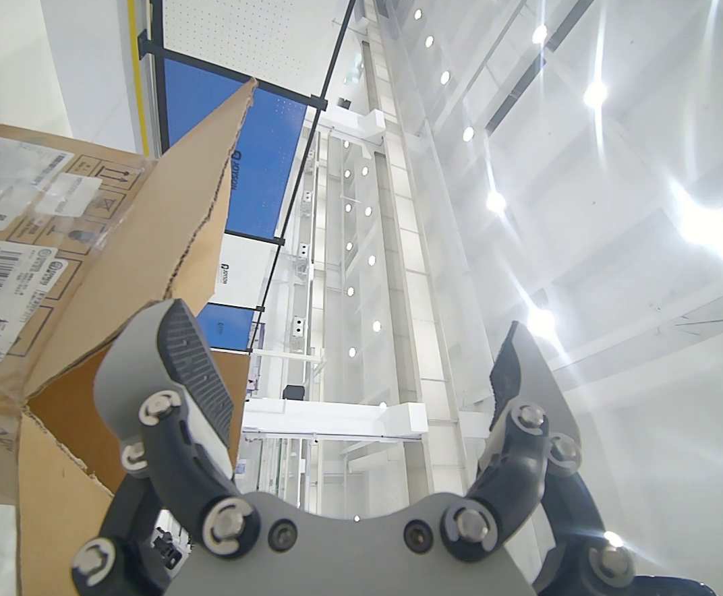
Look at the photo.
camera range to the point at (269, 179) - 2.72 metres.
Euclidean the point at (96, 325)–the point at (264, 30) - 2.38 metres.
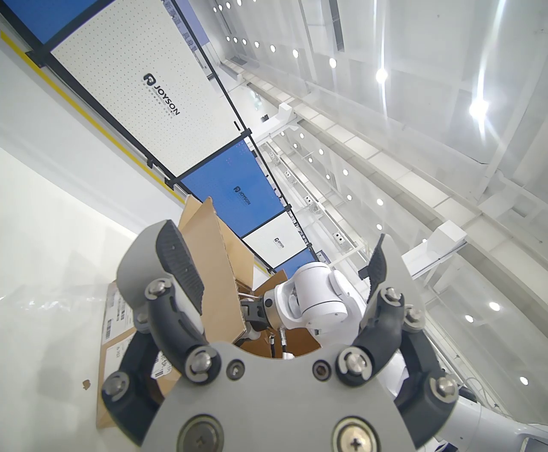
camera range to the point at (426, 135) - 4.30 metres.
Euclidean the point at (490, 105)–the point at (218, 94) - 4.19 metres.
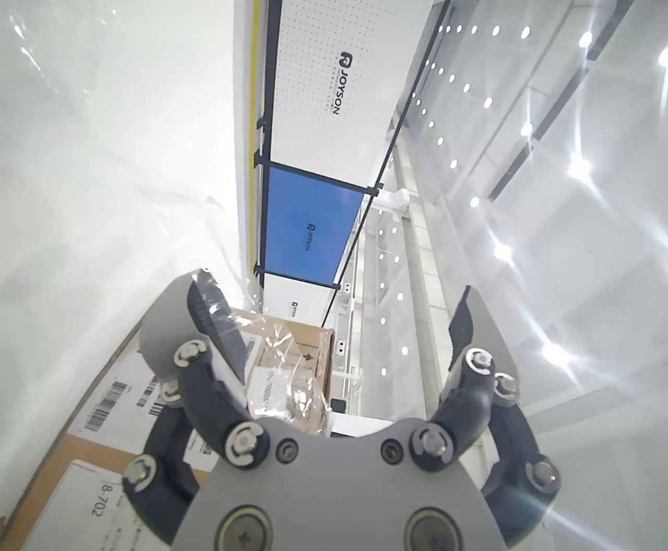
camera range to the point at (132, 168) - 0.16 metres.
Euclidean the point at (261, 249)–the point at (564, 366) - 4.54 metres.
